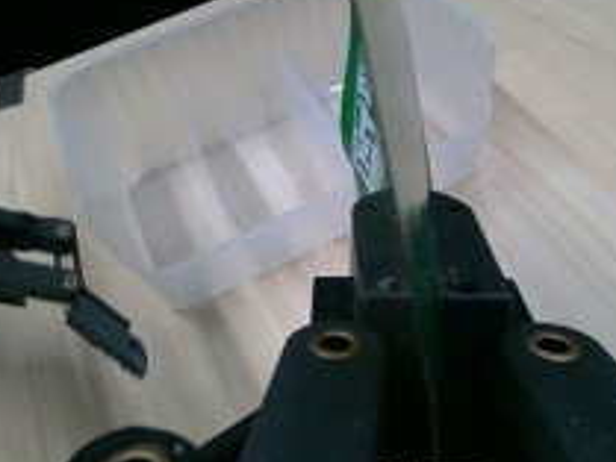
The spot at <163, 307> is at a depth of 38 cm.
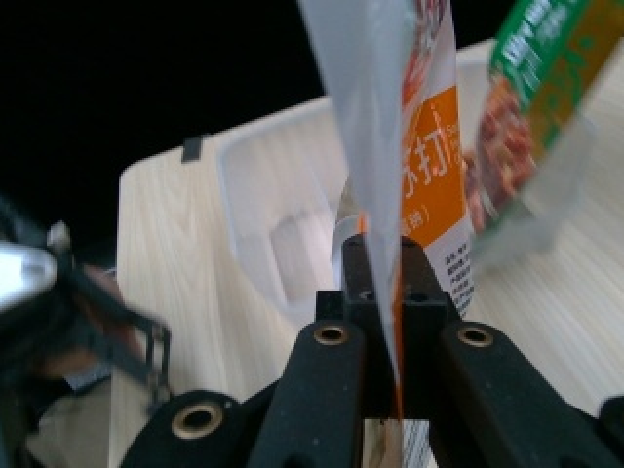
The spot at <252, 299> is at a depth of 34 cm.
